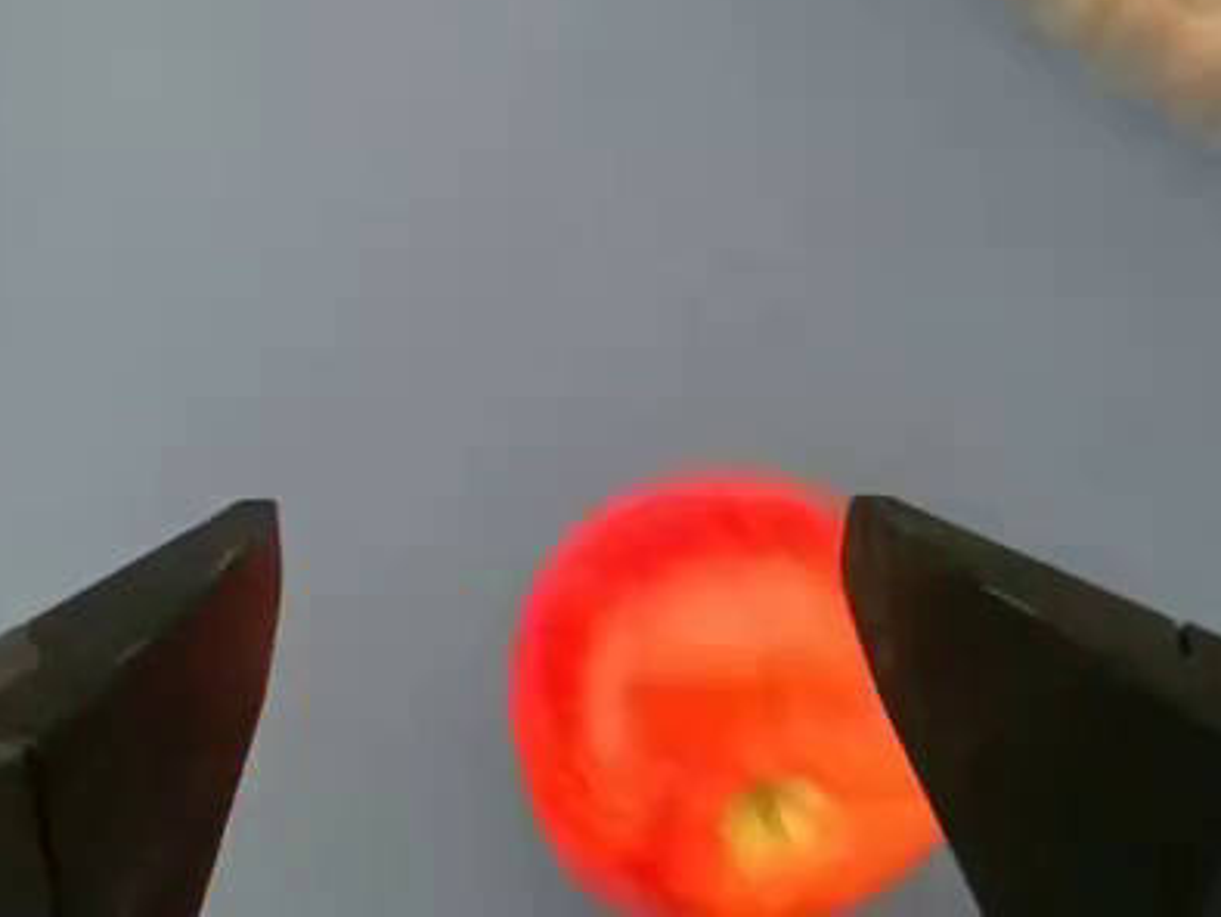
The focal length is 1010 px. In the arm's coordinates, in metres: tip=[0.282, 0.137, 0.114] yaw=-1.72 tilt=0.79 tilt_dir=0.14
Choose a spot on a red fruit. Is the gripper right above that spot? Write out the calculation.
Red fruit: pixel (729, 803)
Where the gripper would land: (658, 646)
Error right in the image ≈ 0.011 m
Error up in the image ≈ -0.029 m
Image right, in the arm's axes = (cos(yaw), sin(yaw)) = (cos(-1.72), sin(-1.72)) = (-0.149, -0.989)
Image up, in the arm's axes = (-sin(yaw), cos(yaw)) = (0.989, -0.149)
Move = error right × image right + error up × image up = 0.011 × (-0.149, -0.989) + (-0.029) × (0.989, -0.149) = (-0.030, -0.007) m
New position = tip + move = (0.282, 0.137) + (-0.030, -0.007) = (0.252, 0.130) m
Length of the move = √((-0.030)² + (-0.007)²) = 0.031 m
Lined up (within 0.02 m)? 0.031 ≥ 0.02, so no
